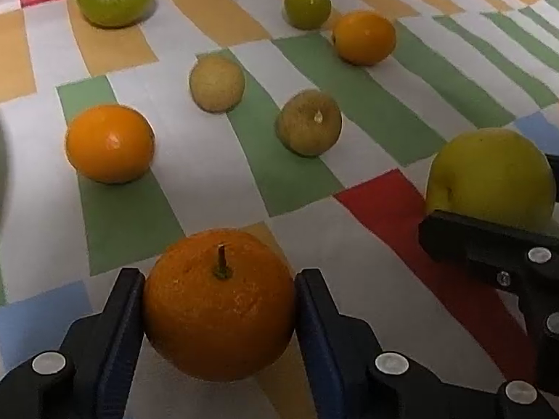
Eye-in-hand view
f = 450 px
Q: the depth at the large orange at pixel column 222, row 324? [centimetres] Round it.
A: Somewhere near 9 centimetres.
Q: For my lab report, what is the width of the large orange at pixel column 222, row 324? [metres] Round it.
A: About 0.04 metres, judging by the image.
